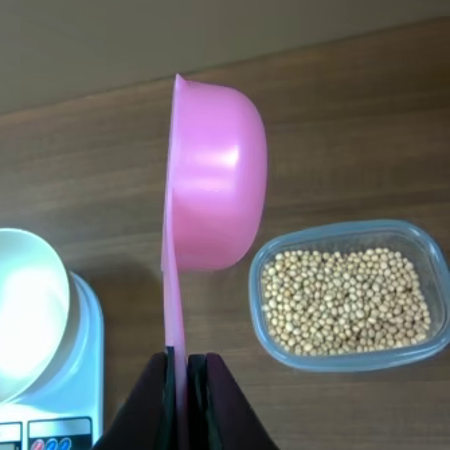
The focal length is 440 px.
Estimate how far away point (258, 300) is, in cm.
37.2
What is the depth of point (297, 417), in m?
0.39
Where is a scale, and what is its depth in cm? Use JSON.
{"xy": [47, 425], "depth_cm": 41.7}
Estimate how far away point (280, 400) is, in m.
0.40
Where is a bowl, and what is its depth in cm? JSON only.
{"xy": [348, 237], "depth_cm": 38.5}
